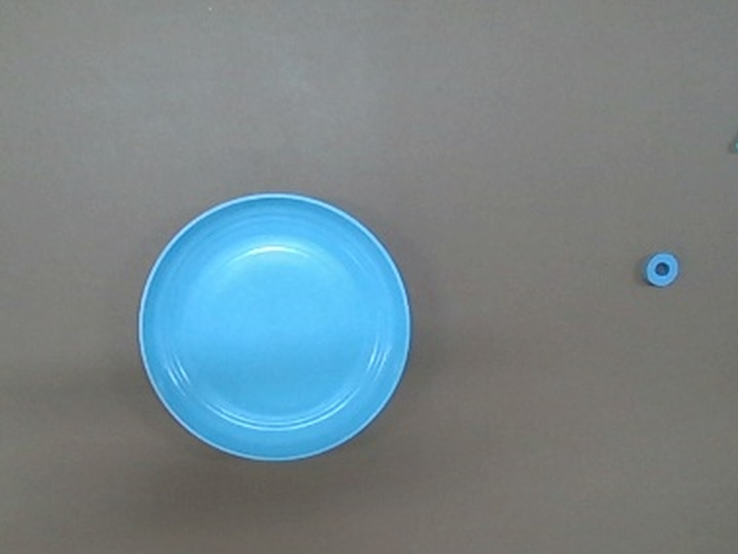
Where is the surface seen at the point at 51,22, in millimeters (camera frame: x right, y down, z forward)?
(-224, -180, 531)

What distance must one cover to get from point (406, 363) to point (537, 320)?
107 mm

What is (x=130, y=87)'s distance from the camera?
543mm

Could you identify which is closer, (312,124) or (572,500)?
(312,124)

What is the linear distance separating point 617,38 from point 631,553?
0.405 metres

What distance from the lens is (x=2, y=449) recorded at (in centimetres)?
55.1

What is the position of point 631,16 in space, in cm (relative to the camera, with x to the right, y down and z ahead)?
(18.8, -18.7, 59.0)

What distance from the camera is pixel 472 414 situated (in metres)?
0.602

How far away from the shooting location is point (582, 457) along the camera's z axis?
2.028ft

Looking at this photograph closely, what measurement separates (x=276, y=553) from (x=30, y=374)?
0.239m

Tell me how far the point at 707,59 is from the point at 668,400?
259mm

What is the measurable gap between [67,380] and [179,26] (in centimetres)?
27.3

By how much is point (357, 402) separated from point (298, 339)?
65 mm

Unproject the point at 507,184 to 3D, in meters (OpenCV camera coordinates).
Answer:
(0.102, -0.067, 0.589)

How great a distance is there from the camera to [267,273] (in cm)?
56.2

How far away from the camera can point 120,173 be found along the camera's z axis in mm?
547

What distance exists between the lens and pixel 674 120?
0.602 metres

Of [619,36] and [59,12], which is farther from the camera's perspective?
[619,36]

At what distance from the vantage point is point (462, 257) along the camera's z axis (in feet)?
1.932

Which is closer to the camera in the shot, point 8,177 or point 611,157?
point 8,177

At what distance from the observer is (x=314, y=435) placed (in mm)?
566
